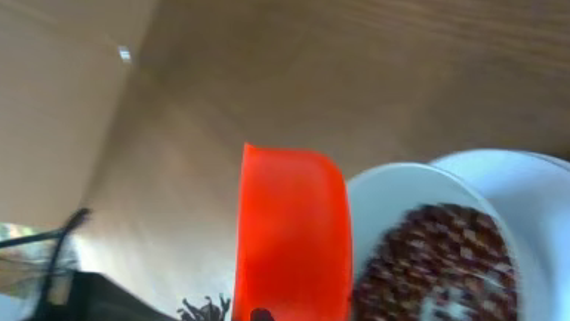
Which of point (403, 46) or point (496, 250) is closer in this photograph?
point (496, 250)

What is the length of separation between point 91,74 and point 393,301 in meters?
0.791

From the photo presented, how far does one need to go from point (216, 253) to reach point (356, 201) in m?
0.277

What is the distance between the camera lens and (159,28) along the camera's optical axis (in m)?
0.828

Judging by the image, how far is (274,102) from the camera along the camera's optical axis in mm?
476

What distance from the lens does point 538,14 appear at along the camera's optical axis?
0.284 meters

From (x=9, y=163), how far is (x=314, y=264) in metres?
0.929

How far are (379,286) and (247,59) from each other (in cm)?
35.1

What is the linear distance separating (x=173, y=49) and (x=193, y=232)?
33.7 cm

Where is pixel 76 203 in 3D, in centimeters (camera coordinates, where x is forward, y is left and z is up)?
(96.7, 43.5, -8.9)

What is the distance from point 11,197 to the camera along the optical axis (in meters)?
0.899

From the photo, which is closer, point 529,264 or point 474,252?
point 529,264

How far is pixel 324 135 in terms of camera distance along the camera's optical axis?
40.4cm

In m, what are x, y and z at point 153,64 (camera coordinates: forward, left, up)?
(0.812, 0.228, 0.166)

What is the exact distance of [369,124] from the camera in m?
0.367

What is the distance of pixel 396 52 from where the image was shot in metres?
0.364

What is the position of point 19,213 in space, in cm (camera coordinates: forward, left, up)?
(92.0, 53.2, -10.7)

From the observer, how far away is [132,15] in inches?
34.22

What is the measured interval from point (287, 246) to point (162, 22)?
0.798 meters

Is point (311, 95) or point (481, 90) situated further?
point (311, 95)

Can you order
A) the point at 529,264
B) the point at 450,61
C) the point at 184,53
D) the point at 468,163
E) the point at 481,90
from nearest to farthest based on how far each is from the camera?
the point at 529,264, the point at 468,163, the point at 481,90, the point at 450,61, the point at 184,53

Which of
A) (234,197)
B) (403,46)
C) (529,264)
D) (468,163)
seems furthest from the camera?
(234,197)

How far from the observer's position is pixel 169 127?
678 millimetres
